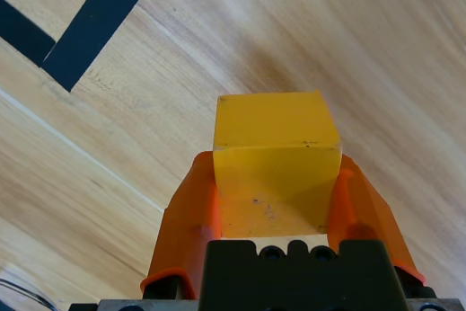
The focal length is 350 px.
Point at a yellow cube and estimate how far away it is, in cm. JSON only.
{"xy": [278, 162], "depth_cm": 11.7}
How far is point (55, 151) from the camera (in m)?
0.22
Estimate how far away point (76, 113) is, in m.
0.21
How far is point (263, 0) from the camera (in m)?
0.18
